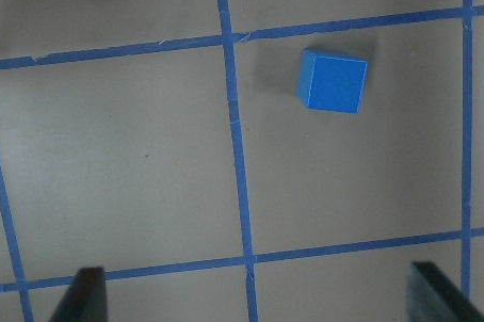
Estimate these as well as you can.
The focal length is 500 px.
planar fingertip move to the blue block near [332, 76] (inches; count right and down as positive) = (3.6, -1.7)
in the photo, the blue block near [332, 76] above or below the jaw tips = above
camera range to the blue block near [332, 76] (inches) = 17.7
